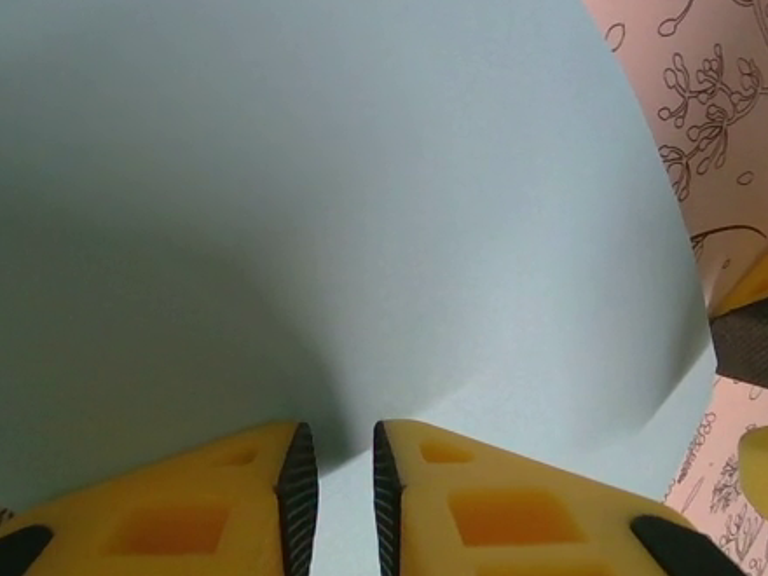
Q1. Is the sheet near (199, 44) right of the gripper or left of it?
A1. Left, as far as I can tell.

